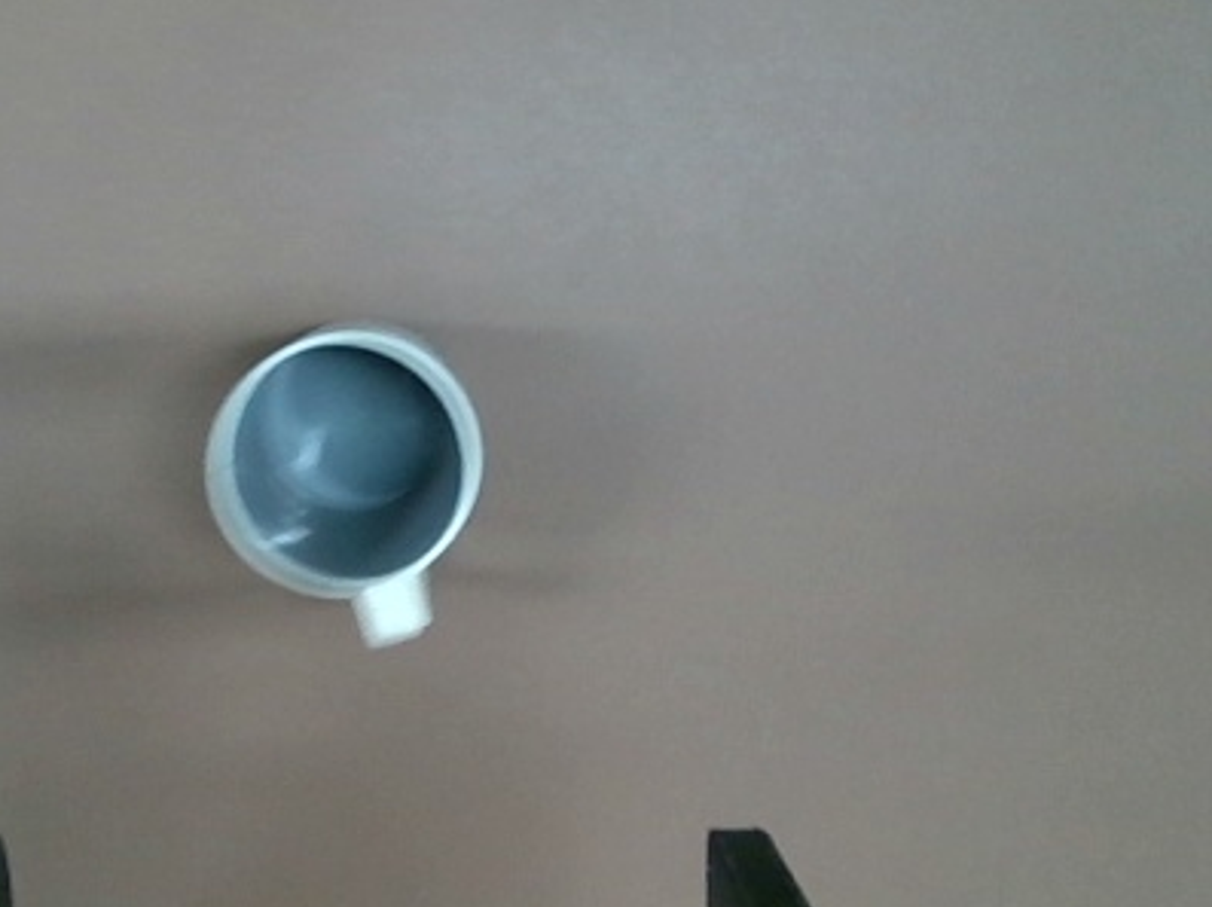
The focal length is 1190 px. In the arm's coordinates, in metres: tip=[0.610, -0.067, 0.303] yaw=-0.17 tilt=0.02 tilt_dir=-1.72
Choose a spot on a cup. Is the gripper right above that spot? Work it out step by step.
Cup: pixel (346, 459)
Going straight down, the gripper lands at: (402, 472)
Gap right in the picture ≈ -0.021 m
Gap up in the picture ≈ 0.005 m
Picture right, in the arm's axes = (cos(yaw), sin(yaw)) = (cos(-0.17), sin(-0.17)) = (0.986, -0.169)
Picture up, in the arm's axes = (-sin(yaw), cos(yaw)) = (0.169, 0.986)
Move = gap right × picture right + gap up × picture up = -0.021 × (0.986, -0.169) + 0.005 × (0.169, 0.986) = (-0.020, 0.008) m
Goal = tip + move = (0.610, -0.067) + (-0.020, 0.008) = (0.590, -0.059) m
Length of the move = √((-0.020)² + 0.008²) = 0.022 m
Lined up (within 0.02 m)? 0.022 ≥ 0.02, so no
